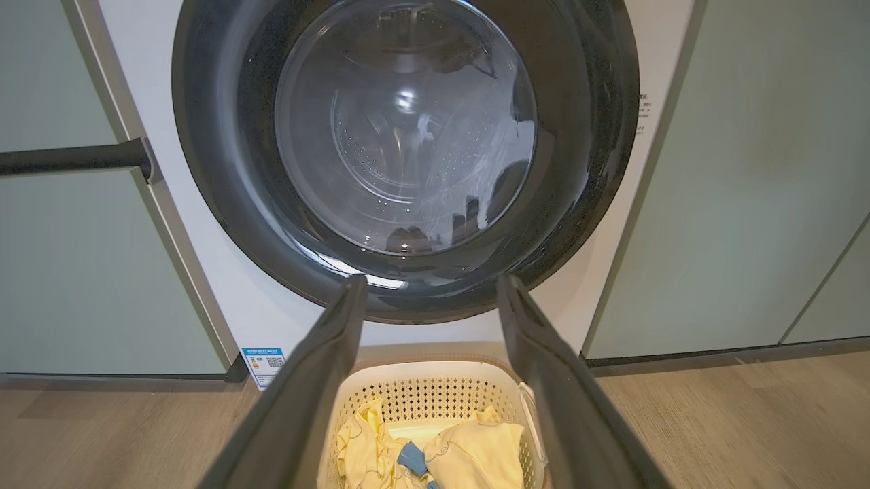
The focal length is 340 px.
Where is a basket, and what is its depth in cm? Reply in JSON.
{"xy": [435, 390], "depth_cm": 55.3}
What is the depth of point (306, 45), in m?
0.335
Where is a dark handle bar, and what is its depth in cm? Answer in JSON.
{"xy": [75, 157], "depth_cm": 37.2}
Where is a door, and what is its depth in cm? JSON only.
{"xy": [584, 204], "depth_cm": 38.0}
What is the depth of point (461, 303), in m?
0.455
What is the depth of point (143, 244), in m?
0.437
